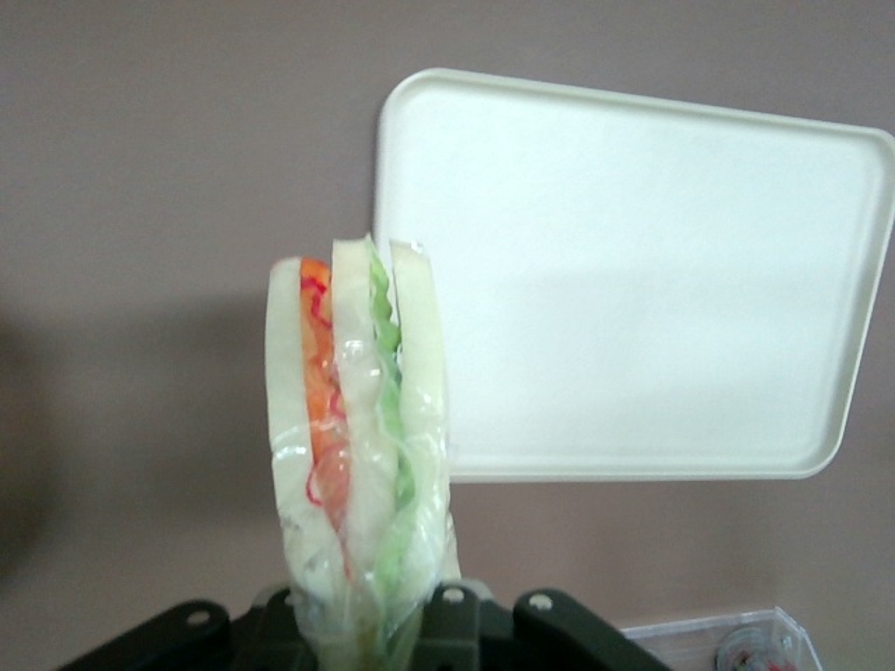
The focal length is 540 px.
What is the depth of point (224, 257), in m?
0.342
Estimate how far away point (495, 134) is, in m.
0.359
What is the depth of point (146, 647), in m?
0.095
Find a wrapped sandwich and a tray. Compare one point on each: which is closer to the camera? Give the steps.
Wrapped sandwich: at (362, 462), depth ≈ 12.8 cm
Tray: at (629, 280), depth ≈ 39.2 cm
Comparison: 12.8 < 39.2
Answer: wrapped sandwich
